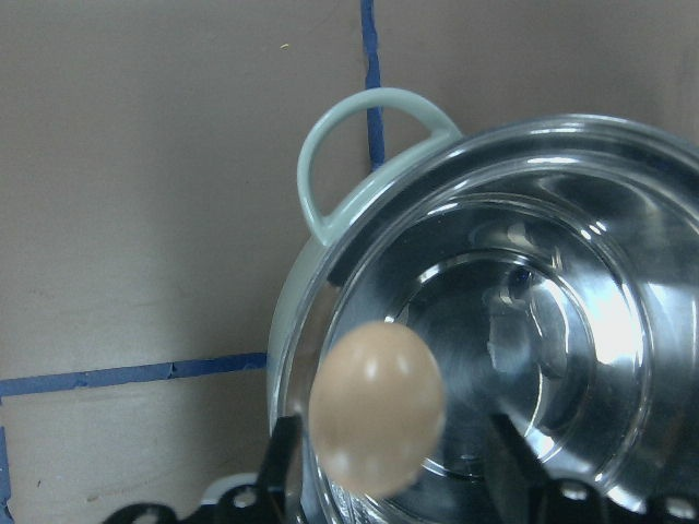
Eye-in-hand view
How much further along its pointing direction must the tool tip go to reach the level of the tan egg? 55 mm
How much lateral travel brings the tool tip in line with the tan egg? 2 mm to the left
